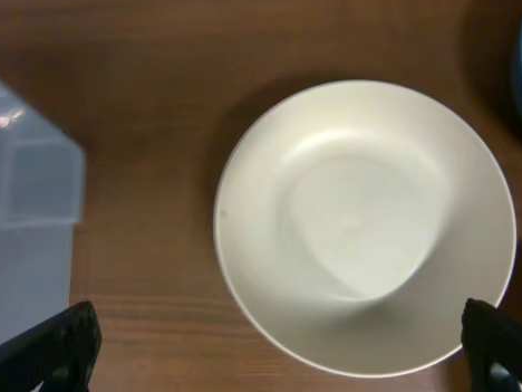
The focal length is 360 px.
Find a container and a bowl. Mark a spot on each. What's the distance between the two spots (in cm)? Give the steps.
Container: at (1, 164), depth ≈ 30.6 cm
Bowl: at (366, 223), depth ≈ 28.8 cm
Difference in the image plane ≈ 31.0 cm
Depth difference = 30.6 - 28.8 = 1.8 cm
Total distance = sqrt(difference in the image plane^2 + depth difference^2) = sqrt(31.0^2 + 1.8^2) = 31.1 cm
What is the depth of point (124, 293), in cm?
29.0
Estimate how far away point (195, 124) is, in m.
0.317
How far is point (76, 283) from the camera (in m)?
0.293
